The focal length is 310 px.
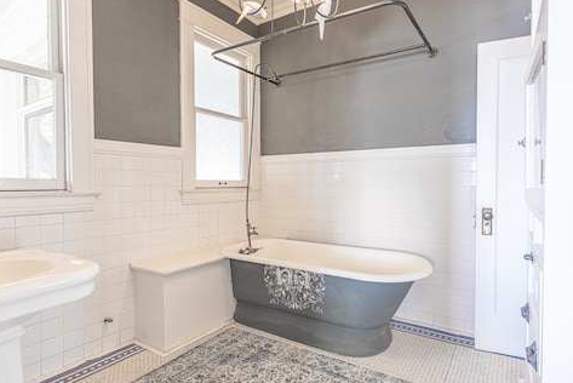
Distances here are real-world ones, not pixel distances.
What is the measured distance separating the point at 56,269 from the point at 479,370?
7.62ft

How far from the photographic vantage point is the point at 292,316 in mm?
2359

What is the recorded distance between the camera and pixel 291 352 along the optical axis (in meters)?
2.15

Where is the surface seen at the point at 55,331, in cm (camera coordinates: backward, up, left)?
(-200, -84, 139)

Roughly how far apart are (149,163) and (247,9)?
52.5 inches

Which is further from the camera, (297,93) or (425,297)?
(297,93)

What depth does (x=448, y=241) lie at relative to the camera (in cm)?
237

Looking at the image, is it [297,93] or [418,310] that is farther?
[297,93]

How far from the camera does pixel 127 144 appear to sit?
91.1 inches

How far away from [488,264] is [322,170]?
5.14ft

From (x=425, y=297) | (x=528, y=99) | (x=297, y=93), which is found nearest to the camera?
(x=528, y=99)

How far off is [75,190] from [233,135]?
1.55m

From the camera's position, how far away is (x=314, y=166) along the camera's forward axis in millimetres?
3067

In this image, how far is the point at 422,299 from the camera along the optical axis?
8.23 feet

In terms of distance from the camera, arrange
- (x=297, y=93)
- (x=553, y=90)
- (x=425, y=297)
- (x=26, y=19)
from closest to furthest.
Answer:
(x=553, y=90) < (x=26, y=19) < (x=425, y=297) < (x=297, y=93)

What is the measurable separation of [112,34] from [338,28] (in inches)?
73.6

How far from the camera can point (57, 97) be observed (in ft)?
6.58

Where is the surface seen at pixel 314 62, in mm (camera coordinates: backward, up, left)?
(-3060, 1276, -286)

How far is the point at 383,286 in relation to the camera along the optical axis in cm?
196

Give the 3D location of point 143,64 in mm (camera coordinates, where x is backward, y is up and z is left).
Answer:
(-2393, 945, 1054)

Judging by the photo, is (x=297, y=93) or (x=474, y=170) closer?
(x=474, y=170)

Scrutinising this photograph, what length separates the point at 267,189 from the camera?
3412 mm

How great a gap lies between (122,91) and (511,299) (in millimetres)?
3048
